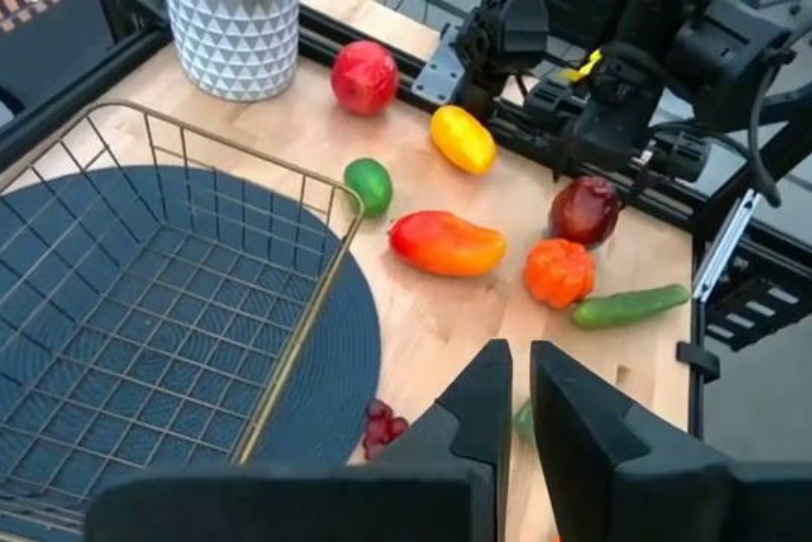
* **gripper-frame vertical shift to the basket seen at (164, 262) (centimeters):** 8.5 down
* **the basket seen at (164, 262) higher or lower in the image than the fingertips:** higher
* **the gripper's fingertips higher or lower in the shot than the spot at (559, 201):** lower
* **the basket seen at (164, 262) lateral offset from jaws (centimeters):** 29.7 to the left
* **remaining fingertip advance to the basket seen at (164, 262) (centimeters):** 32.5
